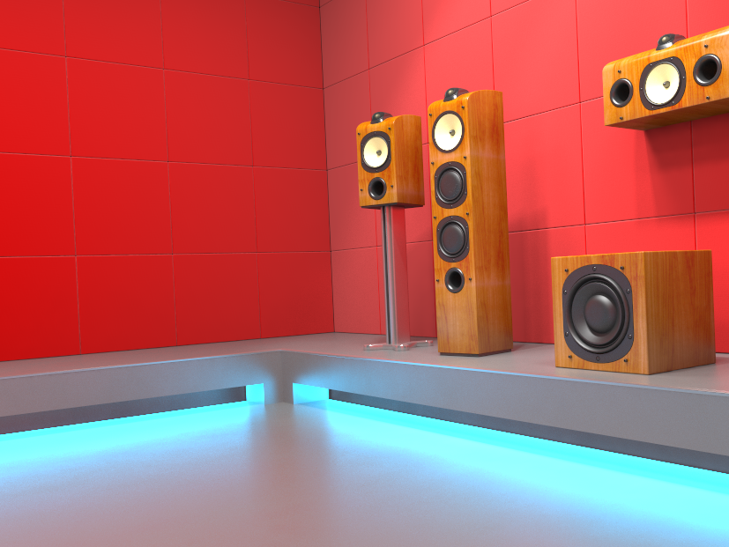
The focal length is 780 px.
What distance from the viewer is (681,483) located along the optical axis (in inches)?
78.0

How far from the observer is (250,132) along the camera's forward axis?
180 inches

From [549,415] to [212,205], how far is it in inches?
104

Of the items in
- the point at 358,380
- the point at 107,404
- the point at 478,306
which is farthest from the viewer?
the point at 107,404

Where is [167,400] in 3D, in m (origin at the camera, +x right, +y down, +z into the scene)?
(-0.91, 0.58, 3.62)

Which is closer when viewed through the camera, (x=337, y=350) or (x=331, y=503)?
(x=331, y=503)

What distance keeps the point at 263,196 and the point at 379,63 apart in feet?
3.32

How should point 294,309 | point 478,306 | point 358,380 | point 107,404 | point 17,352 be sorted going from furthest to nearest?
point 294,309, point 17,352, point 107,404, point 358,380, point 478,306

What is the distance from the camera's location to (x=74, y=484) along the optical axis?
2.33 metres

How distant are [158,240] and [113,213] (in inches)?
10.5

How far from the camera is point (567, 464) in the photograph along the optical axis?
7.35 feet

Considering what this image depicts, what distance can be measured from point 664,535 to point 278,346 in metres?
2.56

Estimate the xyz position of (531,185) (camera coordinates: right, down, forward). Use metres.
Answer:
(0.73, -0.39, 3.42)

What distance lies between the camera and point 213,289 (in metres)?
4.40

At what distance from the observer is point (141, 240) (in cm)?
419

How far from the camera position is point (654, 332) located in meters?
2.25

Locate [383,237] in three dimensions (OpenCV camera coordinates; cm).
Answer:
(8, -16, 348)

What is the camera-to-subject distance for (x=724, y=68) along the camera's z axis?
7.92 feet

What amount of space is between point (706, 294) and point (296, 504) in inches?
55.5

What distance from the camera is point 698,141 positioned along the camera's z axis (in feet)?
9.00

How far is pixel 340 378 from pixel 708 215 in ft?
5.16

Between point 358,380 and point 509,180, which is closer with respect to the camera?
point 358,380

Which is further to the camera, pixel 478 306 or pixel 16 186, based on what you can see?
pixel 16 186
